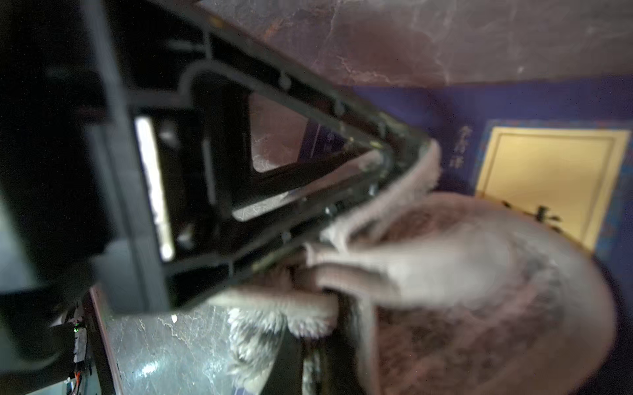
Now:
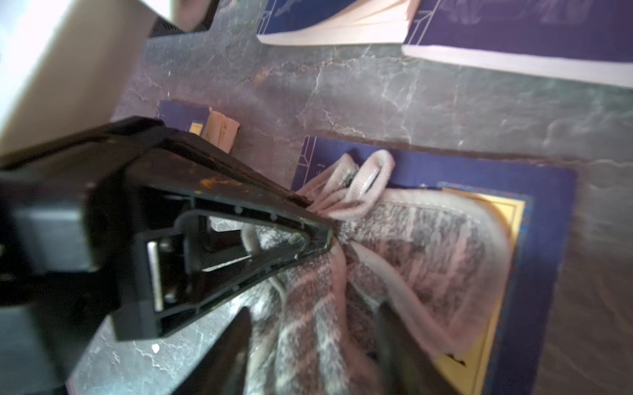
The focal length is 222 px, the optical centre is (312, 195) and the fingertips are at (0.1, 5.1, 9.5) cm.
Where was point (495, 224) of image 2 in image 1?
[578, 168]
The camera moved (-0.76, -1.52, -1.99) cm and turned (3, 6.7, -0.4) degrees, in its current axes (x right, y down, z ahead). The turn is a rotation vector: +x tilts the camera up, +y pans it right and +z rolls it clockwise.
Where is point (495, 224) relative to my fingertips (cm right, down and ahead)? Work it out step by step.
In image 1: (578, 168)
Lens distortion: small, but non-square pixels can throw off triangulation
Depth by eye ≈ 9.8 cm
Right of the camera = (x − centre x) × depth / focal length = (495 − 312) × 9.8 / 222 = 8.1 cm
Down from the camera = (y − centre y) × depth / focal length = (224 − 195) × 9.8 / 222 = 1.3 cm
Offset = (right, down, depth) − fingertips = (8.1, 1.3, 9.8) − (0.1, 5.1, 9.5) = (8.0, -3.8, 0.3) cm
Would closing now pinch that exact spot? no
